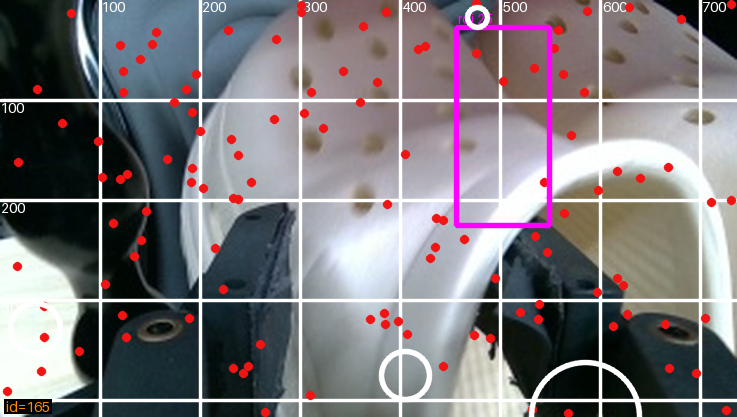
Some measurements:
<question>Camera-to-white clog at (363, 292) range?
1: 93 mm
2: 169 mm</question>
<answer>1</answer>
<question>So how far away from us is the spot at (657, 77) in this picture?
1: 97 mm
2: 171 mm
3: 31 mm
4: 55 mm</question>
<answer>2</answer>
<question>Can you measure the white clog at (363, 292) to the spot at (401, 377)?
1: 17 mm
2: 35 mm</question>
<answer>1</answer>
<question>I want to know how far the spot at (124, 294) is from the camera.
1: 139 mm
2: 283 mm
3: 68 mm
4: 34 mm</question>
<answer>3</answer>
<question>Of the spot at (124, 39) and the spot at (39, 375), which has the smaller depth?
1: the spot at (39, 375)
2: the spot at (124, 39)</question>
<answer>2</answer>
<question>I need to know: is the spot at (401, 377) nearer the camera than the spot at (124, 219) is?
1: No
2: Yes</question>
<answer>1</answer>
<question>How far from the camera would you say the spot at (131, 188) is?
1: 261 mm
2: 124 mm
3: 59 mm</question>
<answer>3</answer>
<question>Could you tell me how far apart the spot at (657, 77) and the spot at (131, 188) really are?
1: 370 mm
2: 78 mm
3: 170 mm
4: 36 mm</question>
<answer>3</answer>
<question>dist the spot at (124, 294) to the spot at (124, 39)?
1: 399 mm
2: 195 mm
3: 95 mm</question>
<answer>2</answer>
